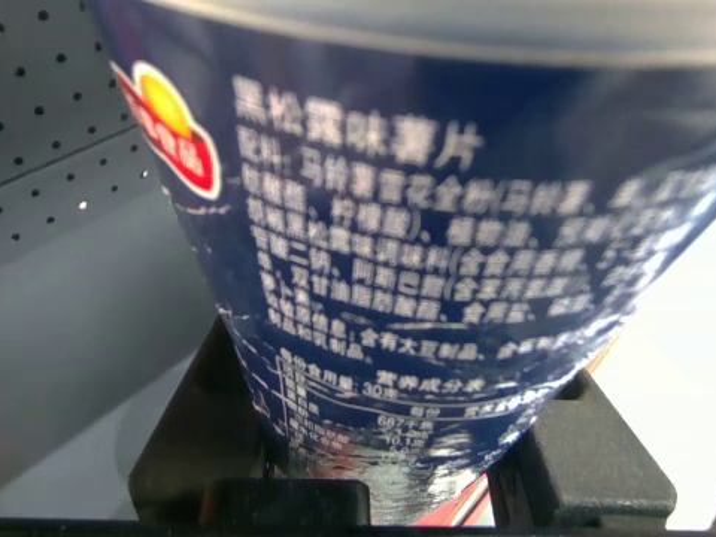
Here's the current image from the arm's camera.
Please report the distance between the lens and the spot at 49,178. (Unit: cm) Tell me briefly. I'd estimate 31.4 centimeters.
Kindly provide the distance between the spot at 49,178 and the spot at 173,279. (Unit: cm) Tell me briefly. 10.7 centimeters or so.
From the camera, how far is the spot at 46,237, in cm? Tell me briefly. Maybe 32.5 centimeters.
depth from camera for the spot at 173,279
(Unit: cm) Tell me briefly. Somewhere near 31.8 centimeters.
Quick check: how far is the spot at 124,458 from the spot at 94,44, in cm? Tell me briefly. About 24.6 centimeters, straight-line.
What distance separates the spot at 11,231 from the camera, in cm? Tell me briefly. Roughly 30.8 centimeters from the viewpoint.
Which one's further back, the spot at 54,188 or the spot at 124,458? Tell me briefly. I'd go with the spot at 54,188.
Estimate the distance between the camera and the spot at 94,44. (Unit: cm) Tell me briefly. Maybe 29.5 centimeters.
